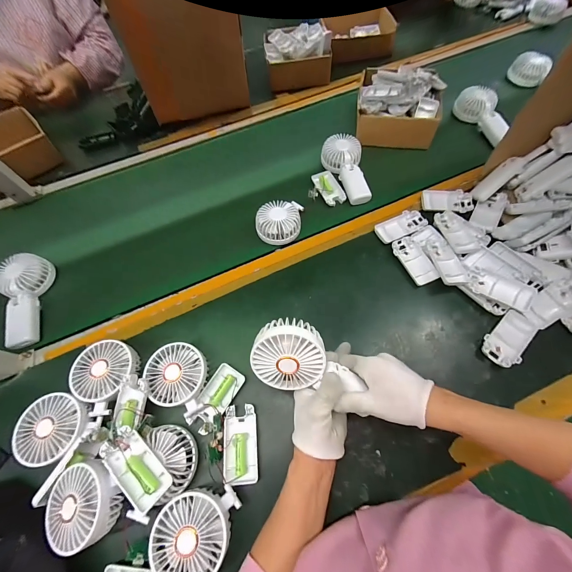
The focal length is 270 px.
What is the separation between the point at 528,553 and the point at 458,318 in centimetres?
29.4

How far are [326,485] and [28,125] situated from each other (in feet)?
3.469

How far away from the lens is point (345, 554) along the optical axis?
25.5cm

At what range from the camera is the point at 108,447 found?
32.8cm

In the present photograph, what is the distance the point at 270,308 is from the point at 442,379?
0.948 feet

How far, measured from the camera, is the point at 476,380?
0.397 metres

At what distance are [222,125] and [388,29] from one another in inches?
24.80

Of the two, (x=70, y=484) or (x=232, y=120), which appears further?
(x=232, y=120)

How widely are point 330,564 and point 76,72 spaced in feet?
4.097

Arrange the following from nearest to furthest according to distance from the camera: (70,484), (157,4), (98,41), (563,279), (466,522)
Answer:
1. (466,522)
2. (70,484)
3. (563,279)
4. (157,4)
5. (98,41)

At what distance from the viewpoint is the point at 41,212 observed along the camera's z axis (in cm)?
66.5

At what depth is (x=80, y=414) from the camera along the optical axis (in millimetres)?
368

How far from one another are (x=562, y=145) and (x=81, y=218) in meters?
1.023

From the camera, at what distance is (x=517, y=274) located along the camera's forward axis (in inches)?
17.29

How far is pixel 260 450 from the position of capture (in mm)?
382

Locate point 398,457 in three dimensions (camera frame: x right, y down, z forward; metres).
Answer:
(0.151, 0.230, 0.358)

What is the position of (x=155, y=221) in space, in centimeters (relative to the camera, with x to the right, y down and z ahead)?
(-35.3, -17.5, 71.9)

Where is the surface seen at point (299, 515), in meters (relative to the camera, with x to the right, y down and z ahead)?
(0.015, 0.256, 0.296)

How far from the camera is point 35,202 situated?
25.66 inches

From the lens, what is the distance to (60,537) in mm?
301

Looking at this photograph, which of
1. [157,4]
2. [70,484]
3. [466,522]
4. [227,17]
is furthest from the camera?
[227,17]

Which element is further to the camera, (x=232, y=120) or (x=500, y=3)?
(x=500, y=3)

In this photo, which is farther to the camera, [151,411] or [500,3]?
[500,3]
